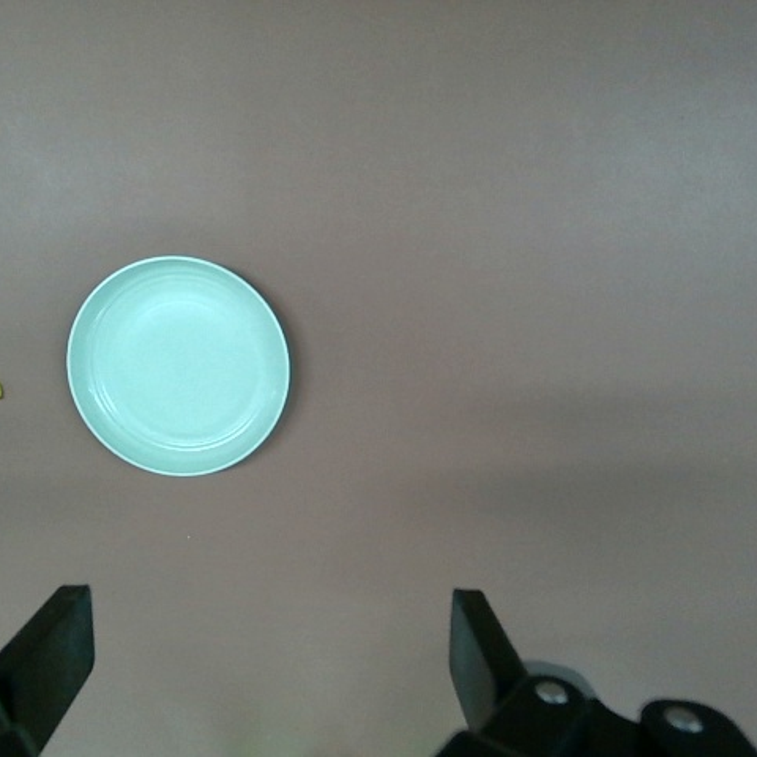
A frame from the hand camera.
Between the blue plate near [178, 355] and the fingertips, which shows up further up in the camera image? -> In the camera image, the blue plate near [178, 355] appears further up.
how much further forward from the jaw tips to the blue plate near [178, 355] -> The blue plate near [178, 355]: 16.0 inches.
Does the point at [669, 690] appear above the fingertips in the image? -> No.
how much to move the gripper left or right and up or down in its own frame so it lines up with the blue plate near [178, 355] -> The alignment correction needed for the blue plate near [178, 355] in the end effector's frame is 4.5 inches to the left and 1.4 inches up.
